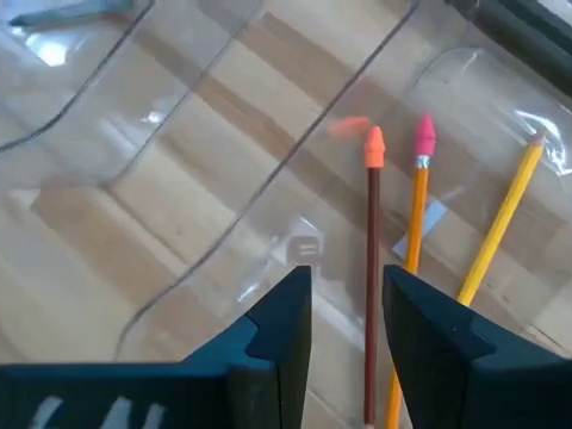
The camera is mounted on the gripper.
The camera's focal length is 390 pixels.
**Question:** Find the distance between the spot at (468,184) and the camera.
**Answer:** 22.9 centimetres

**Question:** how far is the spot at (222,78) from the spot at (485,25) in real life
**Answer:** 16.8 centimetres

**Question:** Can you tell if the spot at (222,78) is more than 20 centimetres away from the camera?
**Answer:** yes

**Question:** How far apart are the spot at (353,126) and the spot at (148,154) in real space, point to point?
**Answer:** 13.8 centimetres

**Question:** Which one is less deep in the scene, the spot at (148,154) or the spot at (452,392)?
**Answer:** the spot at (452,392)

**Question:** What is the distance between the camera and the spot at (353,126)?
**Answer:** 24.3 centimetres

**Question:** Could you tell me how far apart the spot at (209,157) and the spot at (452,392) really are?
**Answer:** 22.2 centimetres

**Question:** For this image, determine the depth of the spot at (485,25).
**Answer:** 22.7 centimetres

